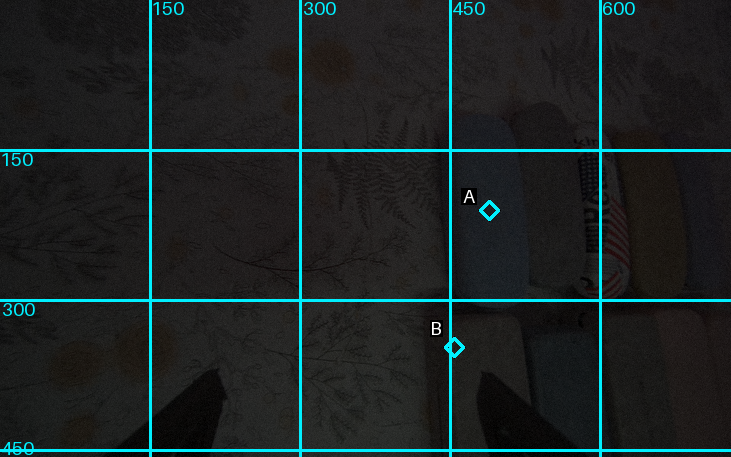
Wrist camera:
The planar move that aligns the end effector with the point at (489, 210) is 106 mm to the right and 13 mm up.
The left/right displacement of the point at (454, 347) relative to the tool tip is 71 mm to the right.
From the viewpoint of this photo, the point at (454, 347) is 184 mm away.
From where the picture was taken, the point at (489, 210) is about 205 mm away.
